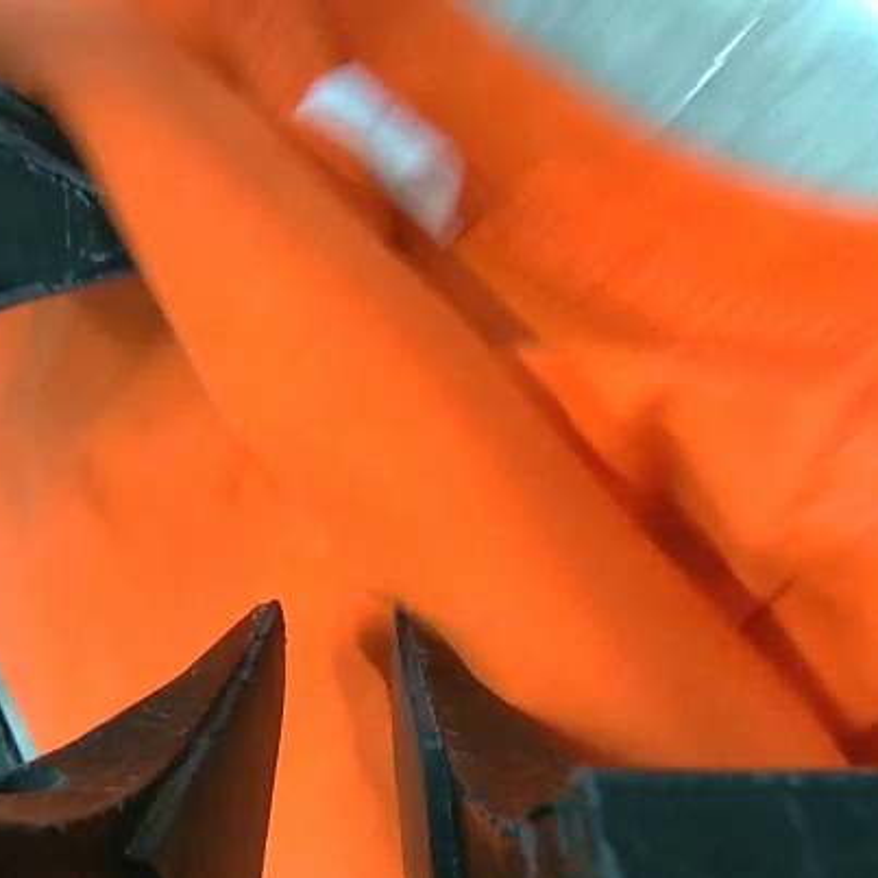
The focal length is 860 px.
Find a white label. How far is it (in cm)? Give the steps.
Pixel: (351, 107)
Opposite edges: (318, 79), (458, 204)
Size in pixels = √((458 − 318)² + (204 − 79)²) = 188 px
Physical size ≈ 3.0 cm
Depth = focal length × physical size ÷ size in pixels = 860 × 3.0 ÷ 188 = 13.7 cm
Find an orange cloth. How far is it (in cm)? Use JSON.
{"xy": [685, 441], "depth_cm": 10.7}
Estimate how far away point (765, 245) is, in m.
0.117
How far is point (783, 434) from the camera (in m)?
0.099
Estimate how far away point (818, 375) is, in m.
0.102
